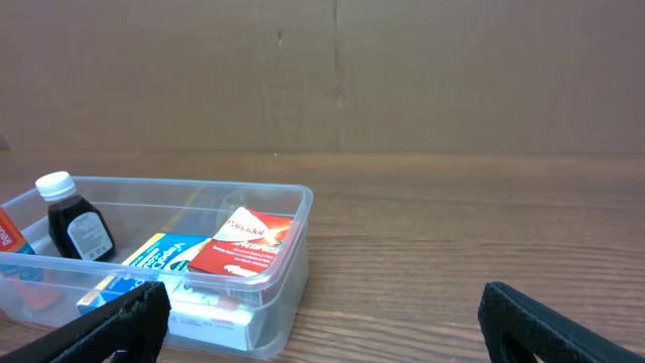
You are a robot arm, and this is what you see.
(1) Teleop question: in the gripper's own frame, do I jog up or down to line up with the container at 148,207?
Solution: Go down.
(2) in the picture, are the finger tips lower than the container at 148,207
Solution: Yes.
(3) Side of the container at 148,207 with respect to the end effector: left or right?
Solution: I'm going with left.
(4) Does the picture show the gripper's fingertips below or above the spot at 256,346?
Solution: In the picture, the gripper's fingertips are above the spot at 256,346.
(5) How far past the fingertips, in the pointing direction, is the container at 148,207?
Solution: Around 258 mm to go.
